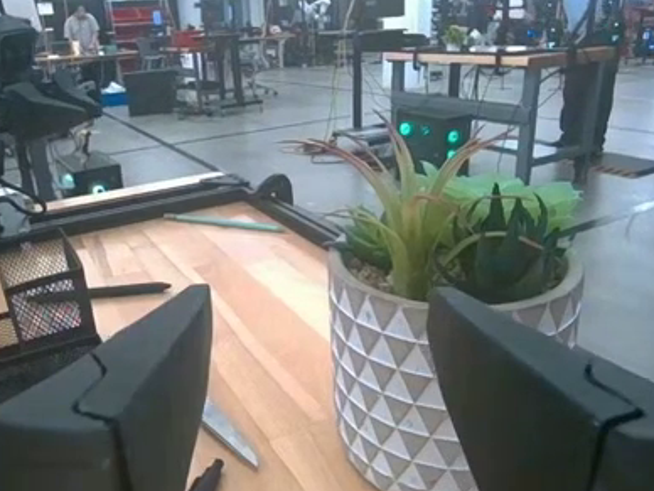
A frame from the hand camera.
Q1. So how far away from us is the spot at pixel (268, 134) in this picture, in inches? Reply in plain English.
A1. The spot at pixel (268, 134) lies at roughly 166.2 inches from the camera.

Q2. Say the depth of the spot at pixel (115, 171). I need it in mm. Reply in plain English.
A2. The spot at pixel (115, 171) lies at roughly 2499 millimeters from the camera.

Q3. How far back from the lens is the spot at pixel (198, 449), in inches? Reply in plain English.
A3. The spot at pixel (198, 449) sits 13.2 inches from the camera.

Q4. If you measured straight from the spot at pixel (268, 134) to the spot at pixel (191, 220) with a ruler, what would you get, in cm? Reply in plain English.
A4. Taking depth into account, the spot at pixel (268, 134) and the spot at pixel (191, 220) are 359.9 centimeters apart.

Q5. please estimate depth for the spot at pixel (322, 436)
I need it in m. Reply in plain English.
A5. From the viewpoint of this photo, the spot at pixel (322, 436) is 0.348 meters away.

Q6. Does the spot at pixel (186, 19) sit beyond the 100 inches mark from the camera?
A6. Yes.

